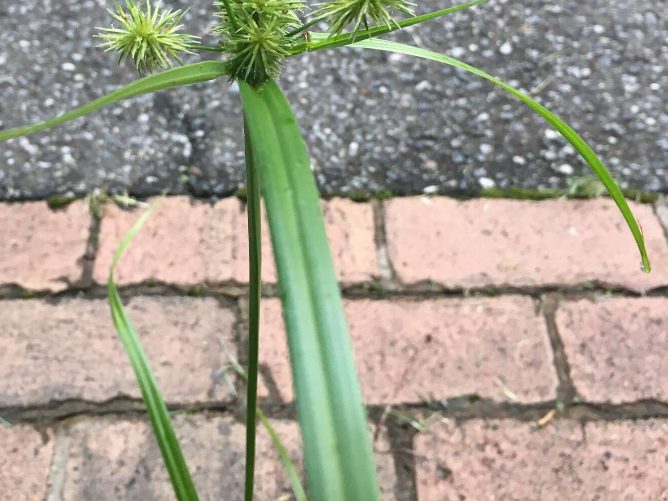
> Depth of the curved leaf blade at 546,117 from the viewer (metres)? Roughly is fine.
Measured from the camera, the curved leaf blade at 546,117 is 0.41 metres away.
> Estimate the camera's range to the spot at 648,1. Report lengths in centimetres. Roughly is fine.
Along the camera's viewing axis, the spot at 648,1 is 100 centimetres out.
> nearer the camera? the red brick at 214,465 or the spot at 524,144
The red brick at 214,465 and the spot at 524,144 differ in depth, and the closer of them is the red brick at 214,465.
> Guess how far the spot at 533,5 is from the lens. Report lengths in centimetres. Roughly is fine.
The spot at 533,5 appears at a camera distance of 100 centimetres.
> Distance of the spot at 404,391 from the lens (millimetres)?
The spot at 404,391 has a depth from the camera of 750 millimetres.
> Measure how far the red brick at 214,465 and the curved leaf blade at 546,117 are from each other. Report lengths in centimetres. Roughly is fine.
In the real scene, the red brick at 214,465 and the curved leaf blade at 546,117 are separated by 39 centimetres, point to point.
